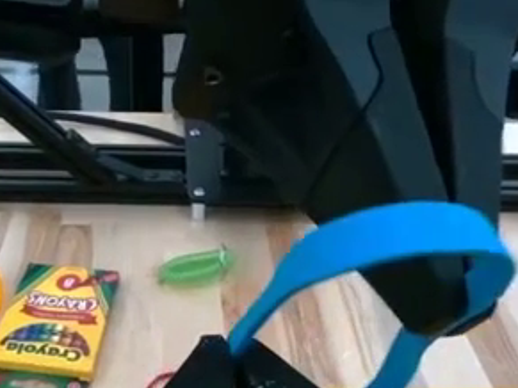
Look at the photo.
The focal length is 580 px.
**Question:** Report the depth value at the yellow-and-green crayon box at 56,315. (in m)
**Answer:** 0.400 meters

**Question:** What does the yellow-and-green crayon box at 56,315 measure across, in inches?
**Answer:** 2.8 inches

